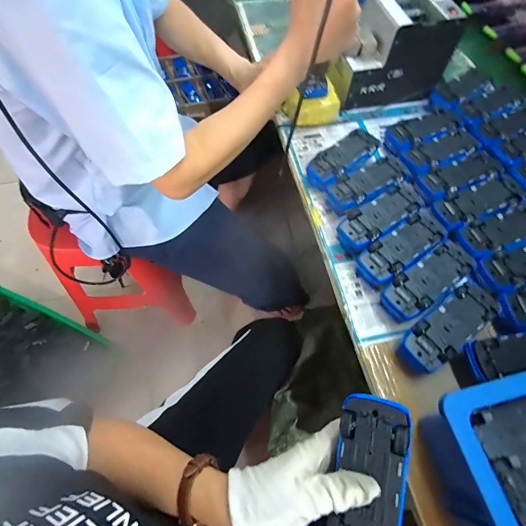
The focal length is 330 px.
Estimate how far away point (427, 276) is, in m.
0.410
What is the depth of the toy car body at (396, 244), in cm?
45.6
